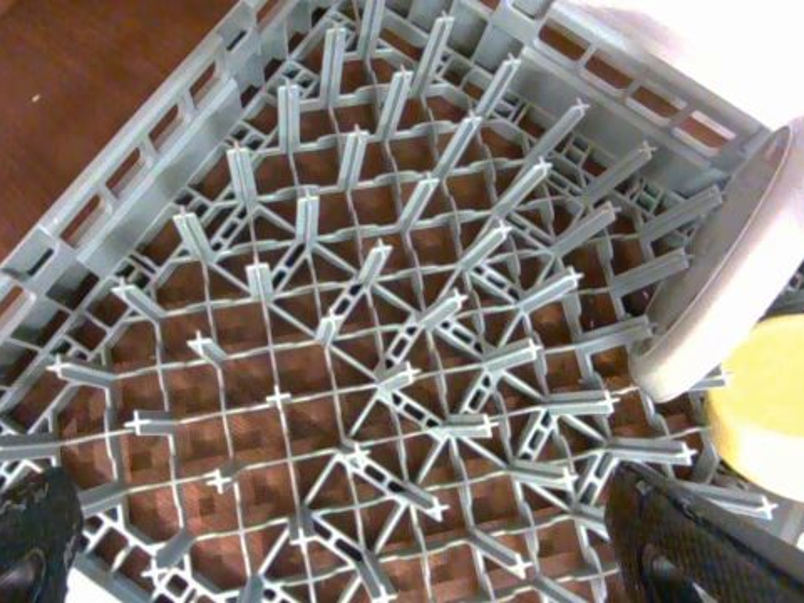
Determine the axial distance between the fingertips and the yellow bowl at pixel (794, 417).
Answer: About 18 cm, forward only.
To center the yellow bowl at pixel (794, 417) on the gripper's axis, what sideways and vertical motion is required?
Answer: It's 26 cm right and 13 cm down in the gripper's frame.
